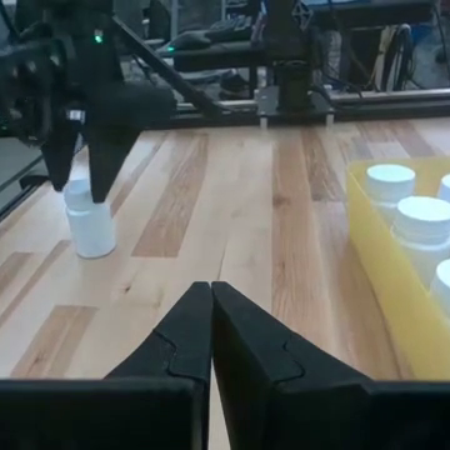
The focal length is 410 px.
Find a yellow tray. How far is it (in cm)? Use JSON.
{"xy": [421, 333], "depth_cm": 22.2}
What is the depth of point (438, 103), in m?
0.661
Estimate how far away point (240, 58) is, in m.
1.148
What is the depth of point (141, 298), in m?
0.340
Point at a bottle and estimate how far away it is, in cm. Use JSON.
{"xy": [90, 220], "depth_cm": 38.0}
